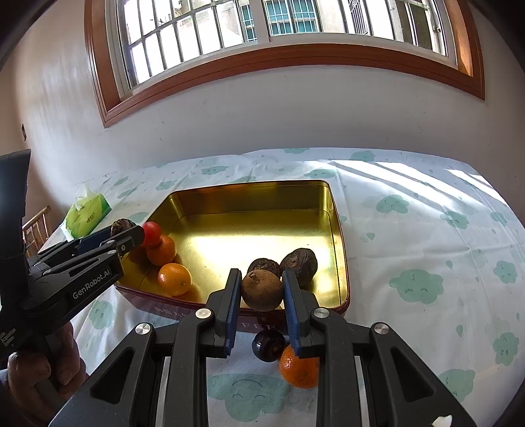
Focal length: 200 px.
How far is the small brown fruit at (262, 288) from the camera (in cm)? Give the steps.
Actual size: about 2.3 cm
Edge pixels: (262, 269), (262, 311)
Apparent size = 311 - 269 = 42 px
Depth = focal length * actual size / apparent size = 200 * 2.3 / 42 = 11.0 cm
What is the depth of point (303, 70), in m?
0.428
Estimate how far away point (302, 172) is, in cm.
37.8
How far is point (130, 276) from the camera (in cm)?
20.2
